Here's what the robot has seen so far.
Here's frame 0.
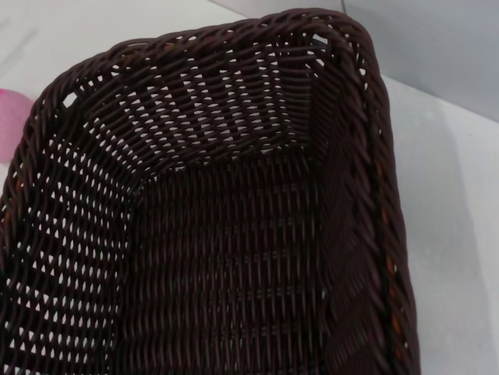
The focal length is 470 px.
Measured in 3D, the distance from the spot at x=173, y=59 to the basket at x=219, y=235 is 12.8 cm.
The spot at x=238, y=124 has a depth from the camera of 34.3 cm.
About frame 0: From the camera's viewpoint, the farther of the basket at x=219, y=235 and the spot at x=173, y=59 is the basket at x=219, y=235.
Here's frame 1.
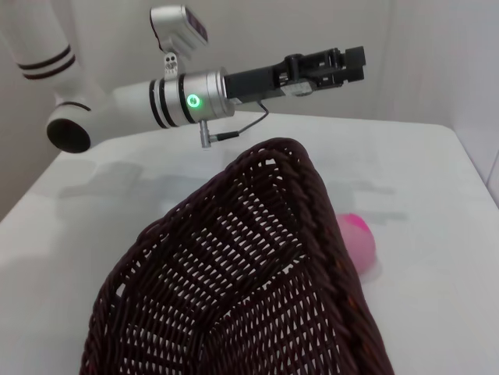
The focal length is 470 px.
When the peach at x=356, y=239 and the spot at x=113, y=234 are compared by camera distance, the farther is the spot at x=113, y=234.
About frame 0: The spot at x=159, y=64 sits 29.7 cm from the camera.
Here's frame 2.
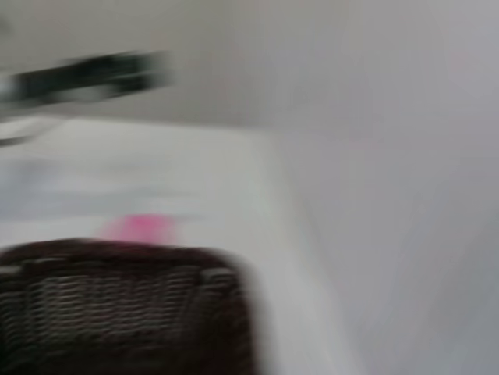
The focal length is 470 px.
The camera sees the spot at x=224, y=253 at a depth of 59.7 cm.
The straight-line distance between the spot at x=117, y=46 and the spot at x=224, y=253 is 51.3 cm.
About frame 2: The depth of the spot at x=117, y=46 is 90.1 cm.
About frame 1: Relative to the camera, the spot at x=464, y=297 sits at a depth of 50.3 cm.
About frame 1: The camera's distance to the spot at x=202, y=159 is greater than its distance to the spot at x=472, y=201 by 10.6 cm.
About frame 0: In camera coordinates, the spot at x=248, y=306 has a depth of 31.5 cm.
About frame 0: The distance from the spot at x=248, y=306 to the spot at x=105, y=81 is 17.3 cm.
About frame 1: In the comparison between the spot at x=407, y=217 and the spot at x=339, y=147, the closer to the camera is the spot at x=407, y=217.
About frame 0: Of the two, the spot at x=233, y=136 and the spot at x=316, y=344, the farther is the spot at x=233, y=136.
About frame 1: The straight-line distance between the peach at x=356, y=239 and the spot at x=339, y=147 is 28.7 cm.
